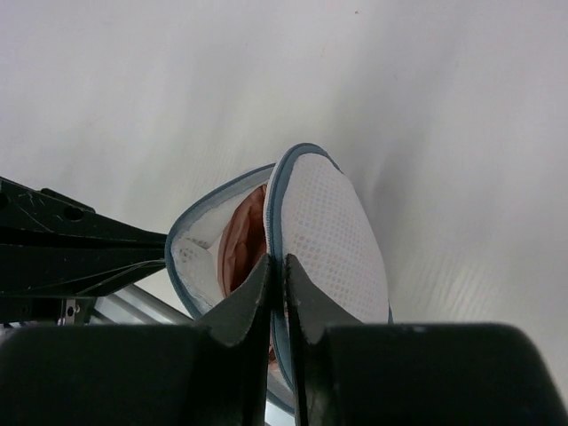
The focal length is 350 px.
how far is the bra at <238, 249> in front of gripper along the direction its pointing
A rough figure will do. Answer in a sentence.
It's 4 centimetres.
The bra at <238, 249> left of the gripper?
Yes
